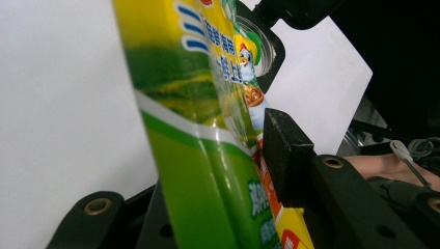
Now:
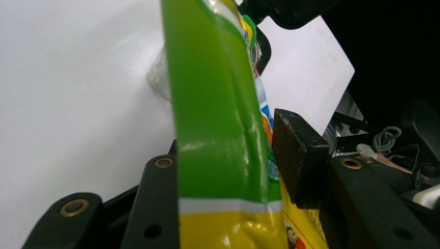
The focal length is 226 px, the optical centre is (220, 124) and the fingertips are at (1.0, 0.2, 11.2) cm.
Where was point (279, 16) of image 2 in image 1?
[291, 17]
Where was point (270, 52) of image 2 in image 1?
[284, 53]
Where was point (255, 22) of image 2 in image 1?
[268, 26]
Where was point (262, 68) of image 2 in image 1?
[275, 72]
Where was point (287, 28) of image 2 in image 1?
[300, 29]
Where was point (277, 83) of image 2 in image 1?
[292, 88]
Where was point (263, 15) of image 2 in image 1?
[275, 18]
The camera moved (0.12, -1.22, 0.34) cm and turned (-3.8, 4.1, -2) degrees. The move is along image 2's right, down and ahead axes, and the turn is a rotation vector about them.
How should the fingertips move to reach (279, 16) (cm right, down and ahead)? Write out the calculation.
Same point in image 1: (291, 17)
Lens distortion: small
Corrected for the turn = (291, 17) rotated by (3.8, -4.1, 2) degrees = (280, 3)
Disparity in y = 3 - 16 = -13 px
Pixels from centre = 3 - 124 = -121 px
Depth = (focal length * move down - pixels from centre * move ahead) / disparity = (226 * (-1.22) - (-121) * 0.34) / (-13) = (-275.72 - (-41.14)) / (-13) = -234.58 / (-13) = 18.0 cm
Right of the camera: about 4.8 cm
Down from the camera: about -8.8 cm
Offset = (right, down, depth) - fingertips = (4.8, -8.8, 18.0) - (1.0, 0.2, 11.2) = (3.8, -9.0, 6.8) cm
Is that point where the fingertips would close? no
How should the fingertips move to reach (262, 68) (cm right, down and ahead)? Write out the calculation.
Same point in image 1: (275, 72)
Lens distortion: small, but the point shifts too little to triangulate reliably
Depth by eye: about 18.7 cm
Right of the camera = (x - centre x) * depth / focal length = (262 - 220) * 18.7 / 226 = 3.5 cm
Down from the camera = (y - centre y) * depth / focal length = (68 - 124) * 18.7 / 226 = -4.6 cm
Offset = (right, down, depth) - fingertips = (3.5, -4.6, 18.7) - (1.0, 0.2, 11.2) = (2.5, -4.8, 7.5) cm
Is that point where the fingertips would close? no
